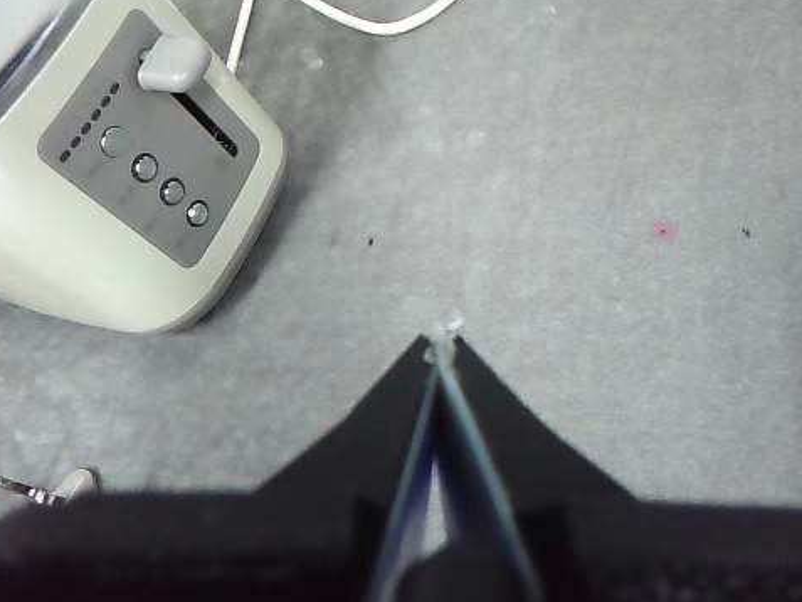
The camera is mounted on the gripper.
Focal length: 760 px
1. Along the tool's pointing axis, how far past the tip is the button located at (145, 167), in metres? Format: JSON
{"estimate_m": 0.225}
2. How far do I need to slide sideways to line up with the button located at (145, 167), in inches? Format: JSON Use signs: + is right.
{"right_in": -5.7}
